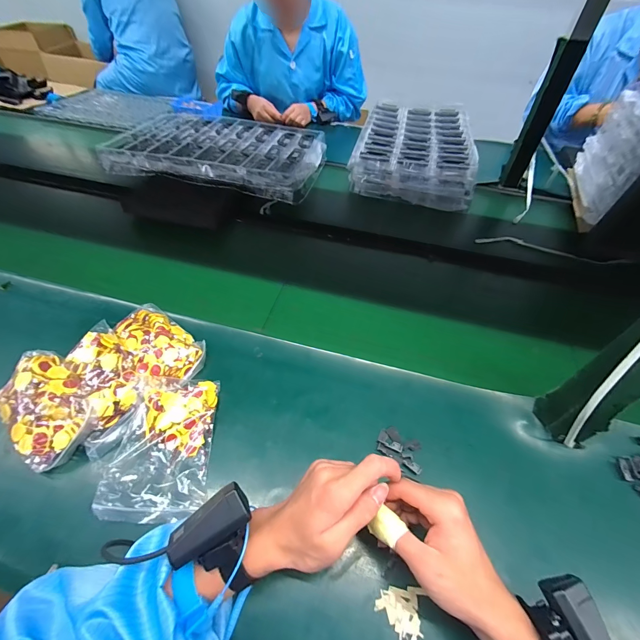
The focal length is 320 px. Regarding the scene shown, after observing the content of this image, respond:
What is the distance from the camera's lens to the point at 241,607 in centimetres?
31.3

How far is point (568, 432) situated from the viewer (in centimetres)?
40.2

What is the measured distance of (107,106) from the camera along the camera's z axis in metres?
1.072

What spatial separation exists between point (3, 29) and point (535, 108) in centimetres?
260.9

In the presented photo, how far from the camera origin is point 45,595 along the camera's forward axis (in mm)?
285

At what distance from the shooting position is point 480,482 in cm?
39.9

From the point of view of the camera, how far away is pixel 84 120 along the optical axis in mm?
1002

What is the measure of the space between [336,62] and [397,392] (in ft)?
3.703

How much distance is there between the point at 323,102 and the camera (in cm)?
110.1

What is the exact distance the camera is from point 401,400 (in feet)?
1.467

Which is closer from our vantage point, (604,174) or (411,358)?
(411,358)

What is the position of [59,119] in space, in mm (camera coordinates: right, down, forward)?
(-811, -624, 1007)

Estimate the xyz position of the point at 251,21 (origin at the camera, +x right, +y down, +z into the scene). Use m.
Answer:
(-0.214, -0.934, 1.012)

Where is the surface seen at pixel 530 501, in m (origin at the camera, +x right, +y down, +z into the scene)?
(0.251, 0.217, 0.385)

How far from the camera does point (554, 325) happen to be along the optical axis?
661mm

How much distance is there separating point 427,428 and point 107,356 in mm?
440

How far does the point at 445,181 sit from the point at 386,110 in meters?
0.433

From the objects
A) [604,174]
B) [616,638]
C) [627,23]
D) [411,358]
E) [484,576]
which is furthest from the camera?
[627,23]

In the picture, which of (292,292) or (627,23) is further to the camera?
(627,23)

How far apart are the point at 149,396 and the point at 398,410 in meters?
0.326

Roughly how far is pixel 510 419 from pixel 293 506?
317 mm

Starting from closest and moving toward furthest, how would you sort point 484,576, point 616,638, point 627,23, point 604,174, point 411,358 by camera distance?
1. point 484,576
2. point 616,638
3. point 411,358
4. point 604,174
5. point 627,23

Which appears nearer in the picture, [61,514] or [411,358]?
[61,514]
